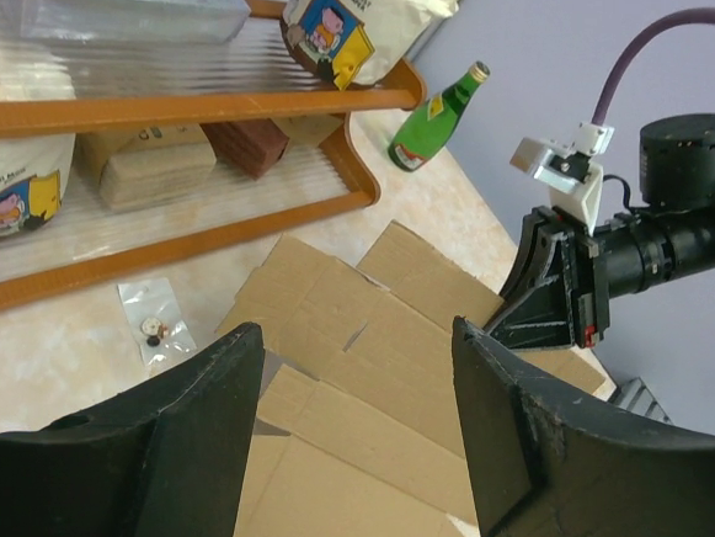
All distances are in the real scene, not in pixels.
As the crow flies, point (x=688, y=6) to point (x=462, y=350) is 768 millimeters.
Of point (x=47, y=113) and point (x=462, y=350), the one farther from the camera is point (x=47, y=113).
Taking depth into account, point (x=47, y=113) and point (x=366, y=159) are 482 millimeters apart.
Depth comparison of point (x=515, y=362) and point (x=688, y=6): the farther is point (x=688, y=6).
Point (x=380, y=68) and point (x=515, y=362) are 422 millimeters apart.
